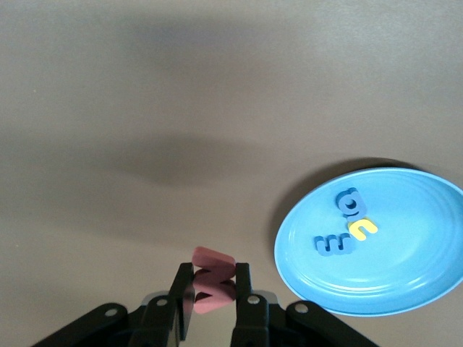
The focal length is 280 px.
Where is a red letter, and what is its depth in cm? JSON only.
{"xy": [212, 284], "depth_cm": 14.3}
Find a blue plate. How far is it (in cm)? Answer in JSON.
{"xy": [405, 283], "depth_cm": 31.7}
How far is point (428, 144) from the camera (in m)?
0.250
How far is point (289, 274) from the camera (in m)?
0.320
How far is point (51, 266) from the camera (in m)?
0.394
